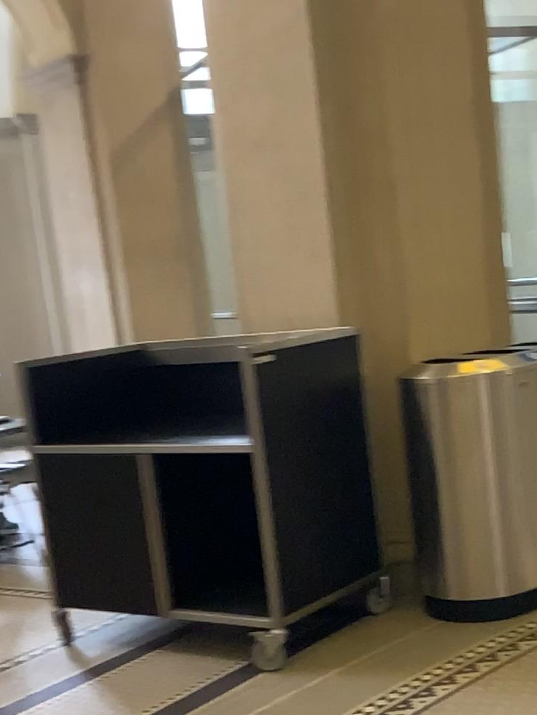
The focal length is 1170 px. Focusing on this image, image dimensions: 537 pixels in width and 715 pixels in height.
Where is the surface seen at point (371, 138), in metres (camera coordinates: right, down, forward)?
(0.43, -0.91, 4.91)

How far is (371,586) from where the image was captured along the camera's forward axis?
4773 millimetres

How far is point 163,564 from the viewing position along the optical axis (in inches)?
194

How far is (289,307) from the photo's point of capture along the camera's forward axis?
497cm

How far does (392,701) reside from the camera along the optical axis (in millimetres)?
3720

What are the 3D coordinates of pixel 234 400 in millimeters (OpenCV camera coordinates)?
(-126, 161, 4359)

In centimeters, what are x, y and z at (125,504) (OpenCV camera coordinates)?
(-61, 63, 498)

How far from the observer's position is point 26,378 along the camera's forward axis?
4914 millimetres

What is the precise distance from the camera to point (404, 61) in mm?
5001

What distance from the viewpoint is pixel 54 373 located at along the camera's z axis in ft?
16.0

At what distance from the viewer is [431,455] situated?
4.45 m

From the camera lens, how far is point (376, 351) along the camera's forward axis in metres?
4.95

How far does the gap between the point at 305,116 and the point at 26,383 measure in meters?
1.60
